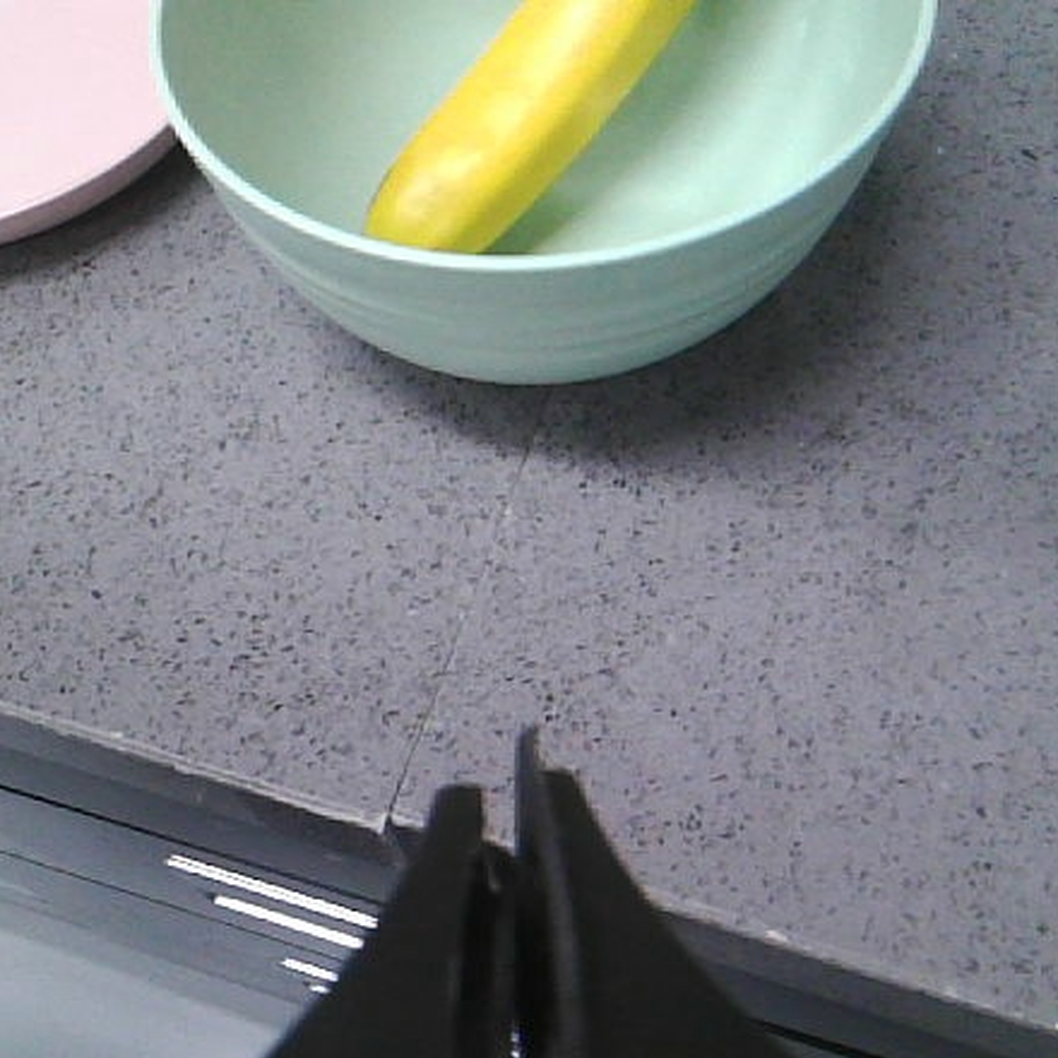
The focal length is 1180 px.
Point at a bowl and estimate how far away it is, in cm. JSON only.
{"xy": [744, 143], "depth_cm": 37.1}
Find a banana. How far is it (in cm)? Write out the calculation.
Location: (561, 66)
Edge pixels: (471, 69), (577, 155)
Apparent size = √((577 - 471)² + (155 - 69)²) = 136 px
Actual size ≈ 3.9 cm
Distance = focal length × actual size / apparent size = 1180 × 3.9 / 136 = 33.8 cm
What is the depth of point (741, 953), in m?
0.286
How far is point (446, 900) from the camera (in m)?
0.089
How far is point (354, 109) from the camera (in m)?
0.372
